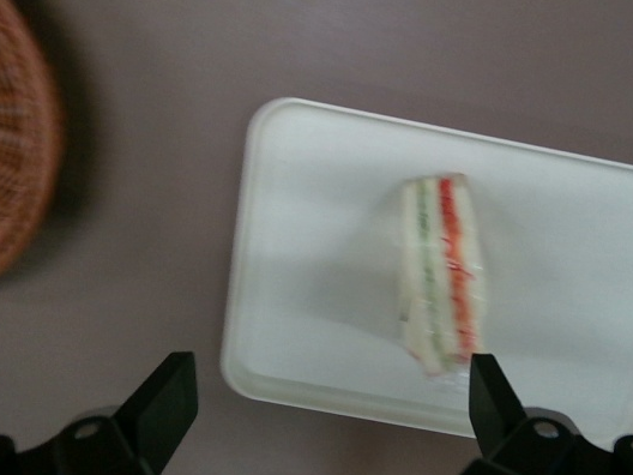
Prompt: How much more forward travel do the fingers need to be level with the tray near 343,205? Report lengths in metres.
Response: 0.219 m

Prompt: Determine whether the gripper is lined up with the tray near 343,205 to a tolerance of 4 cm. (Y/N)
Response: Y

